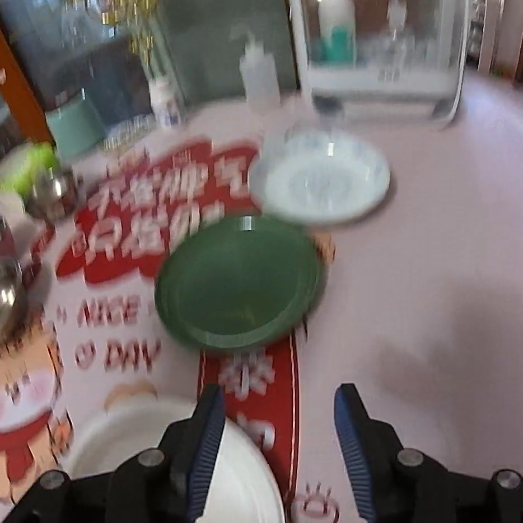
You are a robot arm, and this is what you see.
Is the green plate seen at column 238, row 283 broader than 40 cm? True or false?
false

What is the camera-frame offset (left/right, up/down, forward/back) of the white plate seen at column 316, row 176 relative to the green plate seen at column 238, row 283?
9.3 cm to the right / 14.7 cm up / 6.8 cm forward

